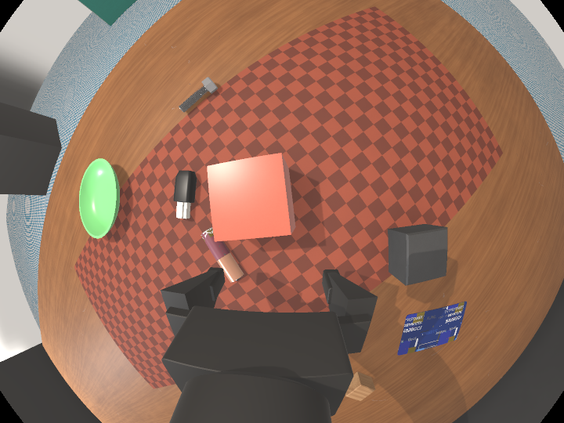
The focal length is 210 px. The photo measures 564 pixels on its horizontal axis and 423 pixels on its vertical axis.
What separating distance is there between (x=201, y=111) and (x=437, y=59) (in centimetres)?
28.1

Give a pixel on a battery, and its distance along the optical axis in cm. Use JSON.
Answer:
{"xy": [222, 256], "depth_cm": 16.9}

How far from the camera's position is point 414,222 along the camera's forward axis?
0.530 feet

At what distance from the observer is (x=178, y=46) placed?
0.621 ft

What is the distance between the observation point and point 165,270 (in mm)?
192

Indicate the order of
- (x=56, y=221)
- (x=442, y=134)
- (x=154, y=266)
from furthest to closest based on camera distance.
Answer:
1. (x=56, y=221)
2. (x=154, y=266)
3. (x=442, y=134)

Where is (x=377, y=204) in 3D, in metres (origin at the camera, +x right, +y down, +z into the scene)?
(0.082, -0.006, 0.166)

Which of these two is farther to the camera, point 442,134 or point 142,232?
point 142,232

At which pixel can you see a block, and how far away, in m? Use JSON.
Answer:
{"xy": [417, 253], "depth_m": 0.125}

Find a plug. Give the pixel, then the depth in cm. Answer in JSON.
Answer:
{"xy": [185, 193], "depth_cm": 17.2}

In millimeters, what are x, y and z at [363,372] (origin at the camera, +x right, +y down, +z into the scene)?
(90, 177, 168)

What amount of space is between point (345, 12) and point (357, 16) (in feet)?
0.049

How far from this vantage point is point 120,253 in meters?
0.201

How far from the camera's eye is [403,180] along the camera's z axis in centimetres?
16.2

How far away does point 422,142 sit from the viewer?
0.159 m

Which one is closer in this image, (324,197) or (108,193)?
(324,197)

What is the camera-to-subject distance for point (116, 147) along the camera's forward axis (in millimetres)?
201

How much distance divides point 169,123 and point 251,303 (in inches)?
8.09

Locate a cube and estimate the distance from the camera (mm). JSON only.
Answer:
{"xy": [251, 198], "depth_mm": 127}

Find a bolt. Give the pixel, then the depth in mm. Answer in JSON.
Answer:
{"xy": [197, 95], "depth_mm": 175}

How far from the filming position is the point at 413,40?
6.03 inches

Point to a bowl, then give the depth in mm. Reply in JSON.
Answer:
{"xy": [99, 198], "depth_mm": 201}
